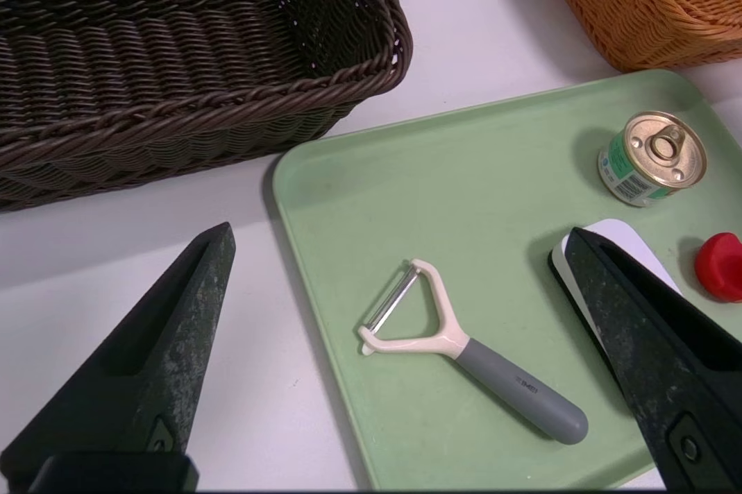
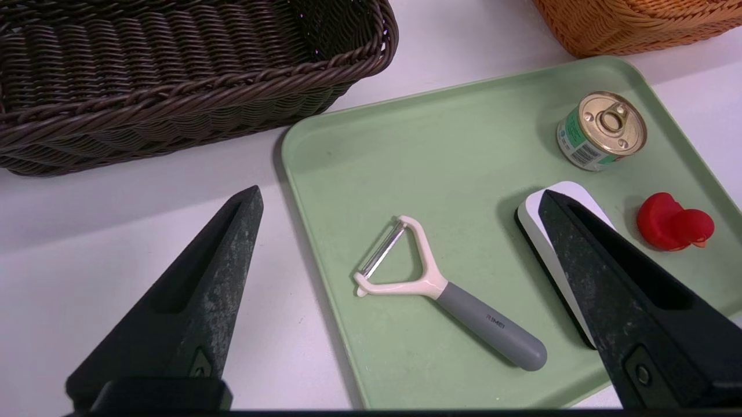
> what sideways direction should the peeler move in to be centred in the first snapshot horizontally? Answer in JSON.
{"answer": "left"}
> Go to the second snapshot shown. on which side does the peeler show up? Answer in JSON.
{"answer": "right"}
